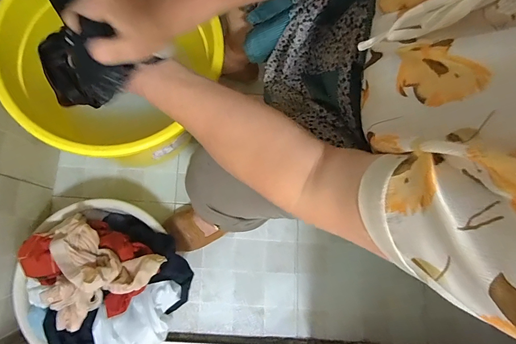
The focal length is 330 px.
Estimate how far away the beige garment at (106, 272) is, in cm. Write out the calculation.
Endpoints: (50, 232), (149, 283)
Real size: about 19.4 cm
Size in the image = sqrt((149 - 50)^2 + (283 - 232)^2) = 111 px
Distance = focal length * real size / size in the image = 330 * 19.4 / 111 = 57.7 cm
